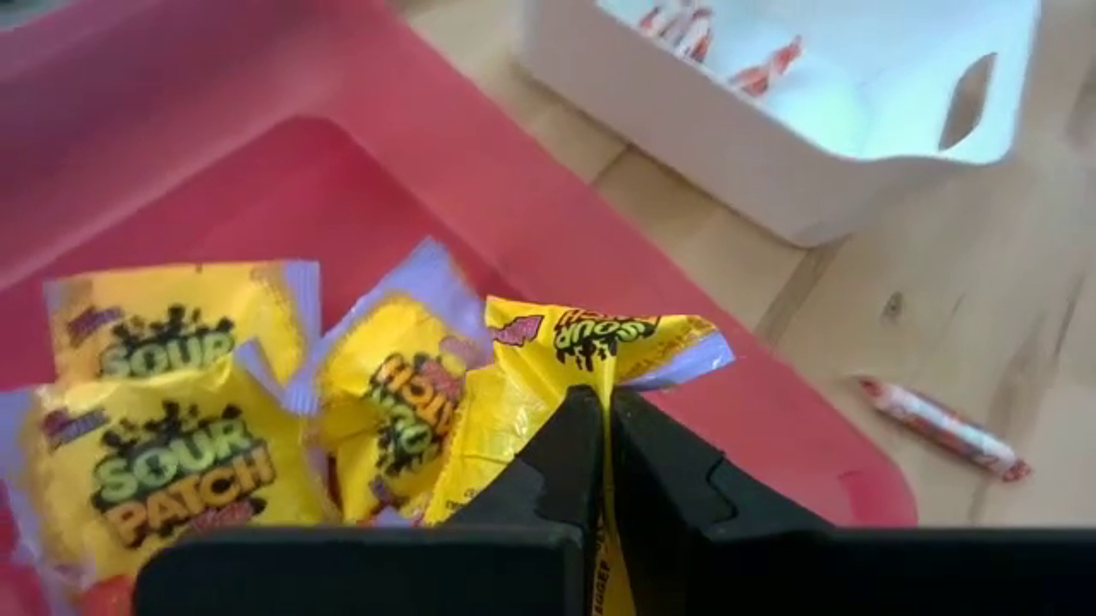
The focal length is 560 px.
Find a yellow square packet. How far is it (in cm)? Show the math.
Position in the image: (379, 384)
Endpoints: (337, 489), (442, 247)
Span in the image = √((442 − 337)² + (489 − 247)²) = 264 px
Actual span ≈ 8.1 cm
Distance = focal length × actual span / span in the image = 560 × 8.1 / 264 = 17.2 cm
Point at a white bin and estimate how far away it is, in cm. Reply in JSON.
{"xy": [809, 154], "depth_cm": 20.4}
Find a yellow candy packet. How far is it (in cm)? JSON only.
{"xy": [146, 322], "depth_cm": 16.3}
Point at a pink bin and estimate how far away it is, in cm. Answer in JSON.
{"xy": [242, 129], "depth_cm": 20.9}
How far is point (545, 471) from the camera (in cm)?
7.1
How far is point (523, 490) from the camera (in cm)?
6.6
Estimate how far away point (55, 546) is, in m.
0.135
